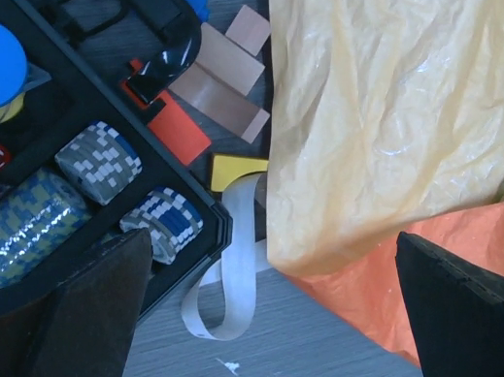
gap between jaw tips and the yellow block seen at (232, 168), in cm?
Around 14.5 centimeters.
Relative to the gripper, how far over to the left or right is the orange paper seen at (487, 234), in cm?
17.8 centimeters right.
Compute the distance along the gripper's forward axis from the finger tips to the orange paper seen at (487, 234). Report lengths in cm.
Around 11.2 centimeters.
